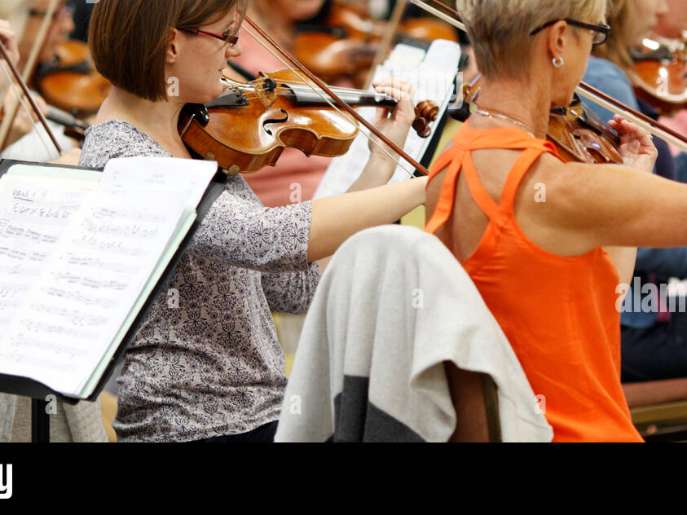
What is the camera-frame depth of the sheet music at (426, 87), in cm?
397.9
